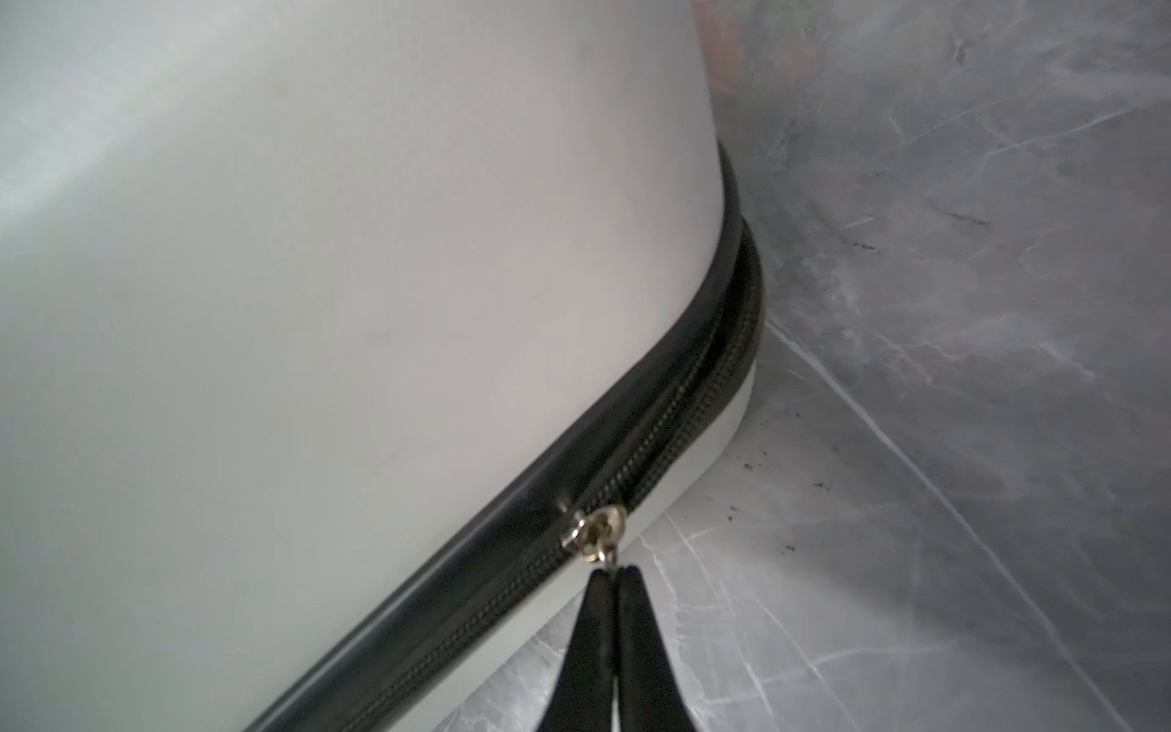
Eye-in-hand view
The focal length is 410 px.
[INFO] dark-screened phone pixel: can't see any dark-screened phone
